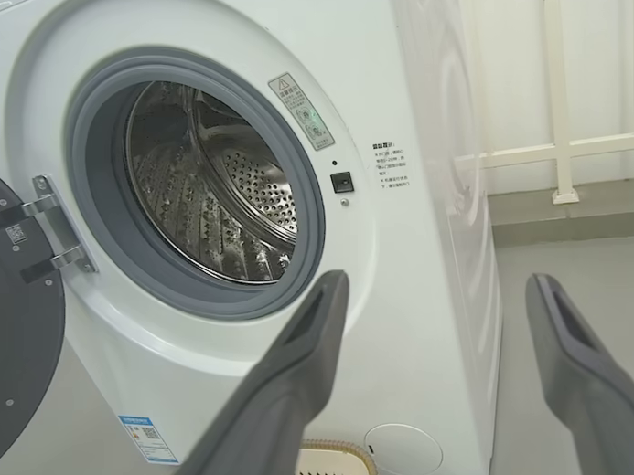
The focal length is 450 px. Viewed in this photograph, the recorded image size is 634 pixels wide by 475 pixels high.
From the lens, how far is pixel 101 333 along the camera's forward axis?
0.702 m

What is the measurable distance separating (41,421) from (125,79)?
2.884ft

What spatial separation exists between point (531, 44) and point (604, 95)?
0.783ft

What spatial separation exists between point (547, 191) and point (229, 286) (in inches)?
38.04

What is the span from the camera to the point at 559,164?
1086mm

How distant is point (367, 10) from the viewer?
14.31 inches

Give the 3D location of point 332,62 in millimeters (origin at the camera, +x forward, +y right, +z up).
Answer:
(396, 12, 152)

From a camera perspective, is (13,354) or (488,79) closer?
(13,354)

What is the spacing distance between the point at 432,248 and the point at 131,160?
1.391 ft

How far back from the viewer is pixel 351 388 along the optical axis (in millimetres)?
574

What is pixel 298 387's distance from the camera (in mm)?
75

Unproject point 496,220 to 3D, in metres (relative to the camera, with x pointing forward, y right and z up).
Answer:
(1.159, 0.474, 0.042)

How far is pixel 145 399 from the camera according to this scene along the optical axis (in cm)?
74.2

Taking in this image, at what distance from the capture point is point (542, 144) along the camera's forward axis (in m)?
1.126

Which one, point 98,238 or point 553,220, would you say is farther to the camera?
point 553,220

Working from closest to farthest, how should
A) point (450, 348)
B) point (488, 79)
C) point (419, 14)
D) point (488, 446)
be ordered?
point (419, 14)
point (450, 348)
point (488, 446)
point (488, 79)

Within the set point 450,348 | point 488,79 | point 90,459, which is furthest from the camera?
point 488,79

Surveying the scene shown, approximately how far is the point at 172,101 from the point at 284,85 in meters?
0.380

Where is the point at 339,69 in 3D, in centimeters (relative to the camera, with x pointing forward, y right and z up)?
(39.6, 1.8, 14.7)

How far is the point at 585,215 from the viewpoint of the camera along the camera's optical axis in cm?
106.6

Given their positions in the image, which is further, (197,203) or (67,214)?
(197,203)

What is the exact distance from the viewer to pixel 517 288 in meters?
0.967

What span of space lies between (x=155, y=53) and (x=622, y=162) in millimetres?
1194
